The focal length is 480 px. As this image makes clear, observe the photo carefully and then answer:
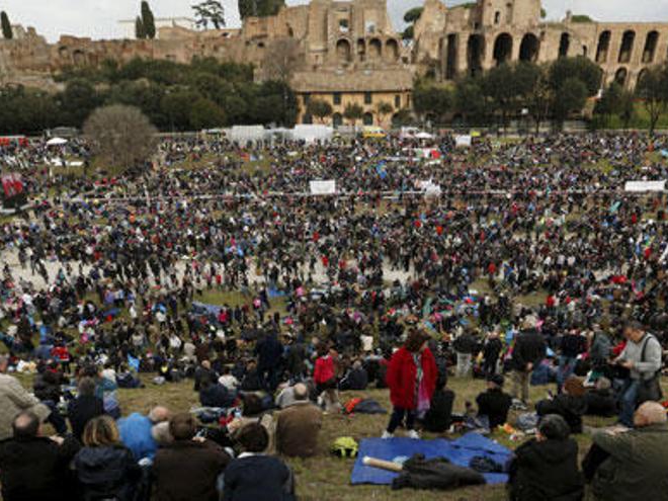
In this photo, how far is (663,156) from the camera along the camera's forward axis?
3984 cm

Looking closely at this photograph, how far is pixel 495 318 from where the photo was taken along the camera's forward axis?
18.0m

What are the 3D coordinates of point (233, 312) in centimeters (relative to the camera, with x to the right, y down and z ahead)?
(-402, 247, 1941)

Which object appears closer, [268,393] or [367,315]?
[268,393]

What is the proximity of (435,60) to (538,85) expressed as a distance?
22.8m

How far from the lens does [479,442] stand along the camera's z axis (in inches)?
265

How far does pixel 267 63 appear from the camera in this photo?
2887 inches

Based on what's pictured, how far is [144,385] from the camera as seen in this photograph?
12408 millimetres

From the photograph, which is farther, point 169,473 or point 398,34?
point 398,34

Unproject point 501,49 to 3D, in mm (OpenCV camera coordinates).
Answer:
(25417, -30552, 72566)

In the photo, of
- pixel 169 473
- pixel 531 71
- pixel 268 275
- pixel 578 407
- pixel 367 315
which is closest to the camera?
pixel 169 473

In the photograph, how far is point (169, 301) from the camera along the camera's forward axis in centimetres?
1939

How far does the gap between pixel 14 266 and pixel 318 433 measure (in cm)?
2620

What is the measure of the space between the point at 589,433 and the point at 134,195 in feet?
113

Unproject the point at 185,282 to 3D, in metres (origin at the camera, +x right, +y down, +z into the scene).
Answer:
(-6.28, 1.37, 20.63)

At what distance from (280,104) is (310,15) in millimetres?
24659

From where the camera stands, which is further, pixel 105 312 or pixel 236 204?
pixel 236 204

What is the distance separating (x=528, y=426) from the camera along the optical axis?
24.2ft

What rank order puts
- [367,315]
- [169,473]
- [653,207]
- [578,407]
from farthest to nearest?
[653,207], [367,315], [578,407], [169,473]

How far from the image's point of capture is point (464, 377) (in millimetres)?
11487

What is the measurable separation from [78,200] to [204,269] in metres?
15.5

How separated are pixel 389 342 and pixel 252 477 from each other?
33.1 feet

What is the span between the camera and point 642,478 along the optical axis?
173 inches
